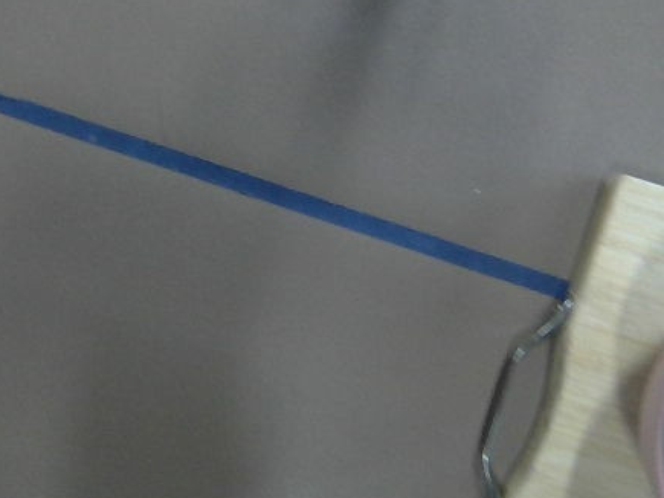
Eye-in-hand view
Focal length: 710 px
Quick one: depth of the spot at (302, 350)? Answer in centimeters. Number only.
33.7
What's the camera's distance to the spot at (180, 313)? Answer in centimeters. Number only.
33.3
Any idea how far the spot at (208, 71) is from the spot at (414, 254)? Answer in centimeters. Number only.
13.1
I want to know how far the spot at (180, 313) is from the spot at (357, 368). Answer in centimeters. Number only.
8.8
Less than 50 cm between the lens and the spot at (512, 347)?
Yes
